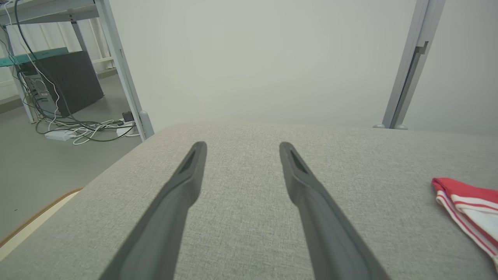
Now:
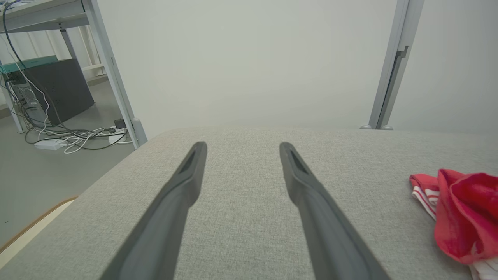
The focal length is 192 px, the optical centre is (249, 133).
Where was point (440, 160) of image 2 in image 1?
[463, 163]
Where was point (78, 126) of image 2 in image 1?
[87, 118]
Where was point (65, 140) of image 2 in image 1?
[74, 132]
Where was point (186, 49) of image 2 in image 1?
[195, 42]
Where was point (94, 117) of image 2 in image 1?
[103, 109]
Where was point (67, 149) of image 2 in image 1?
[76, 140]
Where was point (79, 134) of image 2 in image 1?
[88, 126]
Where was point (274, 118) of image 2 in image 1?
[282, 114]
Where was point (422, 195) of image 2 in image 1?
[448, 201]
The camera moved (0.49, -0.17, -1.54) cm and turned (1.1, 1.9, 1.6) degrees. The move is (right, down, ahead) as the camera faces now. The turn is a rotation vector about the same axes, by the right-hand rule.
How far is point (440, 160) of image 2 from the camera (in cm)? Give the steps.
In image 1: (463, 163)
Lens distortion: too large to triangulate
Estimated depth ≈ 28.8 cm
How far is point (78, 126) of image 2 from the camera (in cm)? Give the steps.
In image 1: (87, 118)
Lens distortion: too large to triangulate
Estimated depth ≈ 148.9 cm
